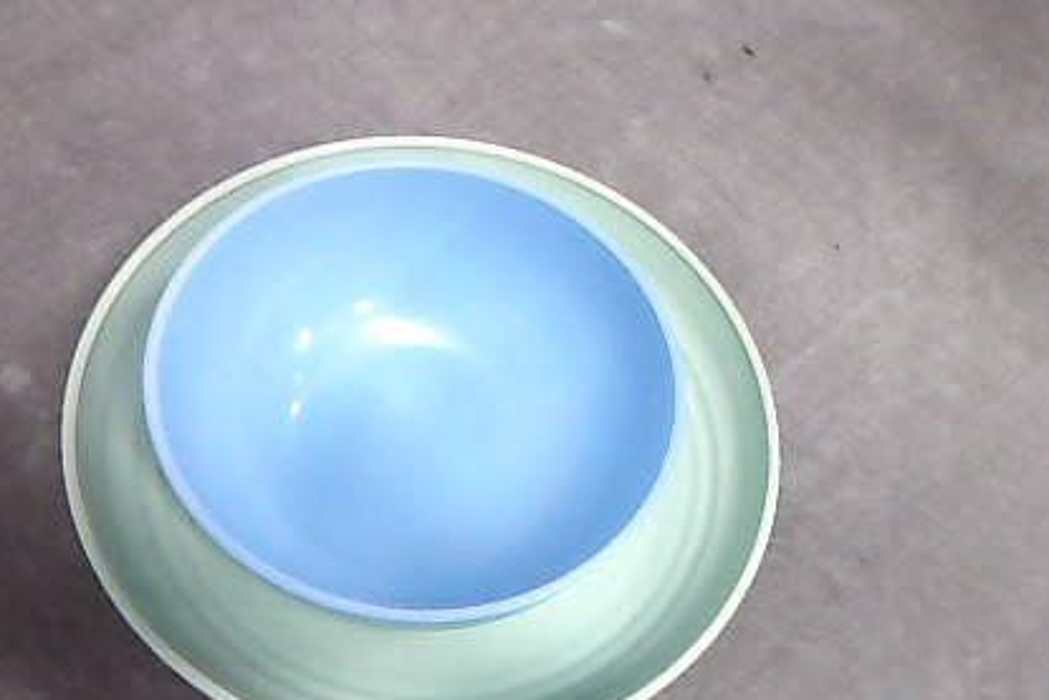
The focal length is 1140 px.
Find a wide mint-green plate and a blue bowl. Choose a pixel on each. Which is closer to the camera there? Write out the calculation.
Wide mint-green plate: pixel (521, 681), depth: about 29.8 cm
Blue bowl: pixel (410, 375), depth: about 35.3 cm
Compare the depths: 29.8 < 35.3
Closer: wide mint-green plate
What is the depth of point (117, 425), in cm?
29.9
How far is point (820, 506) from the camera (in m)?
0.375
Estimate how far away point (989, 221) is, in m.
0.445
